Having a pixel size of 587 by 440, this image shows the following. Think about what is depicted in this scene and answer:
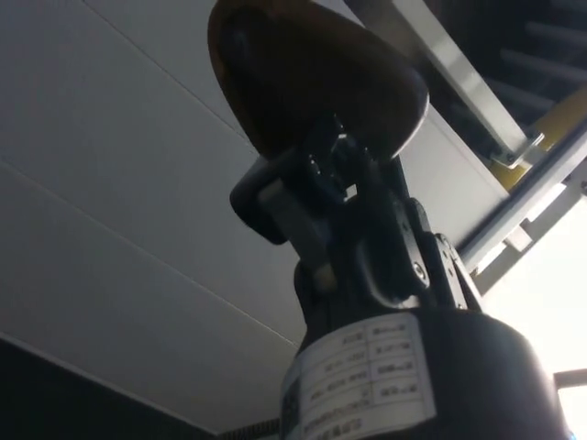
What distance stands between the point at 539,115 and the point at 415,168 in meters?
1.233

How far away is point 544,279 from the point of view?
1.973m

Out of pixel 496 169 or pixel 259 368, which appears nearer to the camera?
pixel 259 368

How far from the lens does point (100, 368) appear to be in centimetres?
159.2

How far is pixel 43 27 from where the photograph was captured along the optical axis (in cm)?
121.7

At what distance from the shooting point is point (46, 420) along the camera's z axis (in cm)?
142.2

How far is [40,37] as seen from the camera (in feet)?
4.012

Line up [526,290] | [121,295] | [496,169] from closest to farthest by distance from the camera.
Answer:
[121,295], [526,290], [496,169]

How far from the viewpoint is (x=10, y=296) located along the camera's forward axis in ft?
4.702

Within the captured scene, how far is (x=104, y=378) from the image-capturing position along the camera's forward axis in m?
1.613

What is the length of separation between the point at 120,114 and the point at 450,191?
3.350 feet

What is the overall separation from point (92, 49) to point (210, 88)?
0.281m

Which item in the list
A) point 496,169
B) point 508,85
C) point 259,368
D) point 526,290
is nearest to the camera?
point 259,368

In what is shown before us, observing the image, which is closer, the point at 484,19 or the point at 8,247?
the point at 8,247

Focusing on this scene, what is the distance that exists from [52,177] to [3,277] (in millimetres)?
292

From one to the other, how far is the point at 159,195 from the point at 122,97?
26.3cm

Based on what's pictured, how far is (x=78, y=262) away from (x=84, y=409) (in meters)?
0.406

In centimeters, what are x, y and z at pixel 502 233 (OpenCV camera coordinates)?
(70.4, 1.1, 191.1)

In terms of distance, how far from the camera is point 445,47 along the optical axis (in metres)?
1.911

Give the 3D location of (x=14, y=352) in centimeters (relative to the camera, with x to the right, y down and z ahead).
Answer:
(-72.9, 31.8, 146.0)

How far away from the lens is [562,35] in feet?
8.720

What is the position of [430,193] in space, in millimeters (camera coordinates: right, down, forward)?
(424, -113, 1753)

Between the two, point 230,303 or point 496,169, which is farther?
point 496,169
